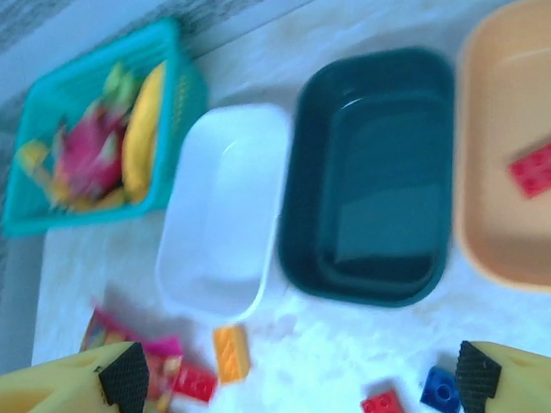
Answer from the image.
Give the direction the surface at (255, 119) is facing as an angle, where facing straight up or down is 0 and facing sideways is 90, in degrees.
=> about 74°
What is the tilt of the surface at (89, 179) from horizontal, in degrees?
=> about 62°
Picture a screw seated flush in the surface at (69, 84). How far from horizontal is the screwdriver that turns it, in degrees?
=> about 13°
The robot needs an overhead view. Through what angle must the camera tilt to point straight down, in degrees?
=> about 36°
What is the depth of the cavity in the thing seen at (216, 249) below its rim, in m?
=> about 0.064 m
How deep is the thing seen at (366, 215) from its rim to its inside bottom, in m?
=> about 0.062 m
